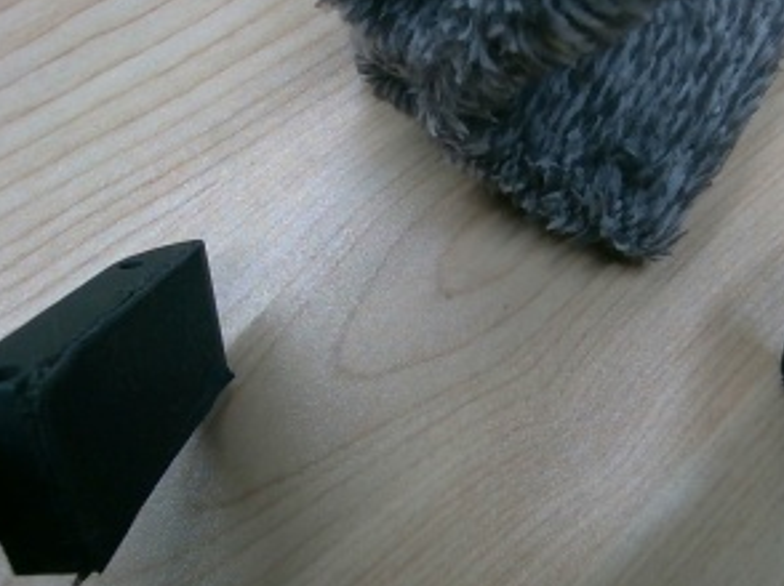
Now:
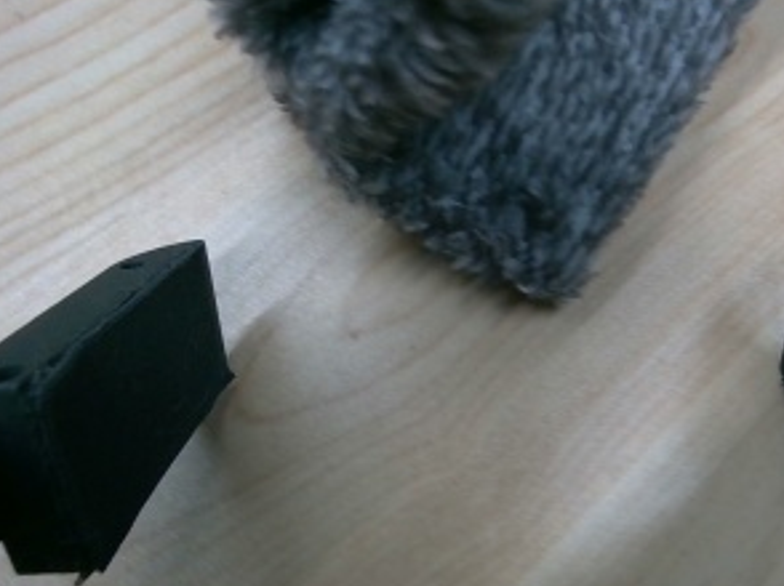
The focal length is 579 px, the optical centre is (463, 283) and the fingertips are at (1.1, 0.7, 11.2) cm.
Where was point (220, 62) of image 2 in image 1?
[298, 38]
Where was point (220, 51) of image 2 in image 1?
[296, 28]
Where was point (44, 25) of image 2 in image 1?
[121, 3]
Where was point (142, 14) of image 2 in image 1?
out of view
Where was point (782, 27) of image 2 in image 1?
out of view
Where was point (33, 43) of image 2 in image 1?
[113, 21]
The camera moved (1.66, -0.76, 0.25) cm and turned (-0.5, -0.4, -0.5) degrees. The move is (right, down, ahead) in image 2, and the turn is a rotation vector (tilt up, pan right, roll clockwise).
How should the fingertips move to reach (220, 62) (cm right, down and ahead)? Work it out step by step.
In image 1: (298, 38)
Lens distortion: small
Without the rotation = (298, 38) rotated by (0.5, 0.4, 0.5) degrees = (304, 31)
Parallax in x = 304 − 220 = 84 px
Pixels from centre = 304 − 463 = -159 px
Depth = (focal length × move right − pixels from centre × move ahead) ÷ parallax = (579 × 1.66 − (-159) × 0.25) ÷ 84 = (961.14 − (-39.75)) ÷ 84 = 1000.89 ÷ 84 = 11.9 cm
Right of the camera = (x − centre x) × depth ÷ focal length = (220 − 463) × 11.9 ÷ 579 = -5.0 cm
Down from the camera = (y − centre y) × depth ÷ focal length = (62 − 283) × 11.9 ÷ 579 = -4.5 cm
From the fingertips = (right, down, depth) − fingertips = (-5.0, -4.5, 11.9) − (1.1, 0.7, 11.2) = (-6.1, -5.2, 0.7) cm
Between the fingers? no
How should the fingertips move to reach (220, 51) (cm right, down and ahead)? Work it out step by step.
In image 1: (296, 28)
Lens distortion: small
Without the rotation = (296, 28) rotated by (0.5, 0.4, 0.5) degrees = (302, 21)
Parallax in x = 302 − 220 = 82 px
Pixels from centre = 302 − 463 = -161 px
Depth = (focal length × move right − pixels from centre × move ahead) ÷ parallax = (579 × 1.66 − (-161) × 0.25) ÷ 82 = (961.14 − (-40.25)) ÷ 82 = 1001.39 ÷ 82 = 12.2 cm
Right of the camera = (x − centre x) × depth ÷ focal length = (220 − 463) × 12.2 ÷ 579 = -5.1 cm
Down from the camera = (y − centre y) × depth ÷ focal length = (51 − 283) × 12.2 ÷ 579 = -4.9 cm
From the fingertips = (right, down, depth) − fingertips = (-5.1, -4.9, 12.2) − (1.1, 0.7, 11.2) = (-6.2, -5.6, 1.0) cm
Between the fingers? no
